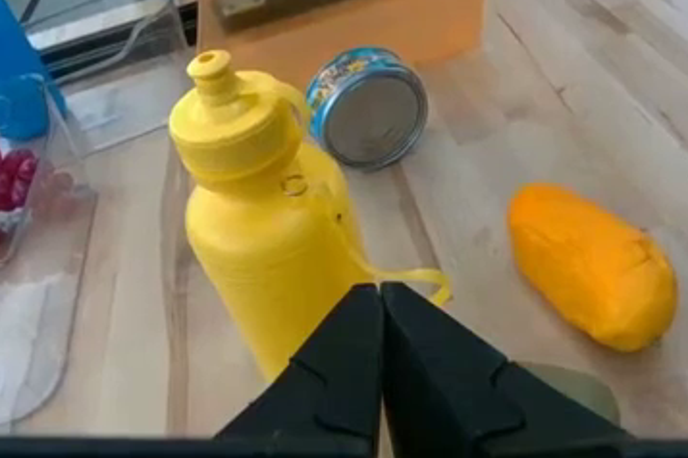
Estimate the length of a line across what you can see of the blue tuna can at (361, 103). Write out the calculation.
Actual size ≈ 9.0 cm
Edges: (323, 65), (409, 151)
Apparent size = √((409 − 323)² + (151 − 65)²) = 122 px
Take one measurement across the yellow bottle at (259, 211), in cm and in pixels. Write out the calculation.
Actual size ≈ 6.9 cm
Edges: (193, 249), (339, 167)
Apparent size = √((339 − 193)² + (249 − 167)²) = 167 px
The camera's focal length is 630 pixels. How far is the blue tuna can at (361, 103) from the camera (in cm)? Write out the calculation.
Distance from the camera = focal length × actual size ÷ apparent size = 630 × 9.0 ÷ 122 = 46.5 cm
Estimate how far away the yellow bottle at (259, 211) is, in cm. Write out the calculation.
Distance from the camera = focal length × actual size ÷ apparent size = 630 × 6.9 ÷ 167 = 26.0 cm
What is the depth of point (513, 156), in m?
0.442
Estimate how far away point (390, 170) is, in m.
0.463
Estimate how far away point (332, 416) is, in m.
0.061
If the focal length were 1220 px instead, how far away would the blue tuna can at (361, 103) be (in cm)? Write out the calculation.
Distance from the camera = focal length × actual size ÷ apparent size = 1220 × 9.0 ÷ 122 = 90.0 cm
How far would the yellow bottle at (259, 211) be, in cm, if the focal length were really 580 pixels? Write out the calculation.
Distance from the camera = focal length × actual size ÷ apparent size = 580 × 6.9 ÷ 167 = 24.0 cm
